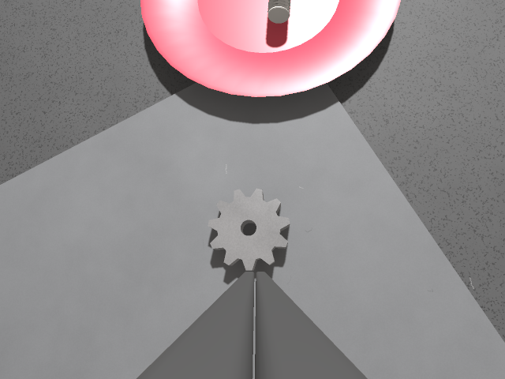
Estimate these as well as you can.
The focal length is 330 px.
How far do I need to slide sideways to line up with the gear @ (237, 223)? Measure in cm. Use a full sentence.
The arm's lateral step to align the jaws with the gear @ (237, 223) is 1.2 cm to the left.

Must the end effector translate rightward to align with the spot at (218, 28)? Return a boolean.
False

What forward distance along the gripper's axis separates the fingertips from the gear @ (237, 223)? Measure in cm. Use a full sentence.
The remaining forward travel before the fingers are even with the gear @ (237, 223) is 7.0 cm.

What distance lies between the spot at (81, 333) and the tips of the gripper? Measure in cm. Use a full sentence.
Measured from the fingertips, the spot at (81, 333) is 14.2 cm away.

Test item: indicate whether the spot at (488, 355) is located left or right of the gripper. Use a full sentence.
Relative to the end effector, the spot at (488, 355) falls on the right.

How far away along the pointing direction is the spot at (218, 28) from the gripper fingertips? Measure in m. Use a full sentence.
In the gripper's forward direction, the gap from the tips to the spot at (218, 28) measures 0.160 m.

